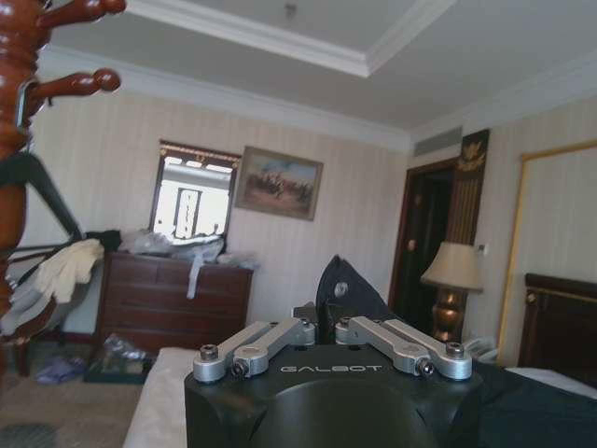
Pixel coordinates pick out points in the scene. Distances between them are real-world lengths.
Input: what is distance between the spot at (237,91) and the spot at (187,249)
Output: 162.5 cm
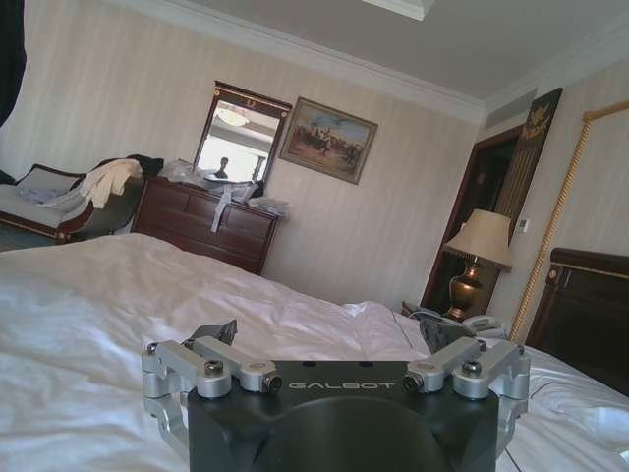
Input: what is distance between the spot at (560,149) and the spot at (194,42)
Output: 324.3 cm
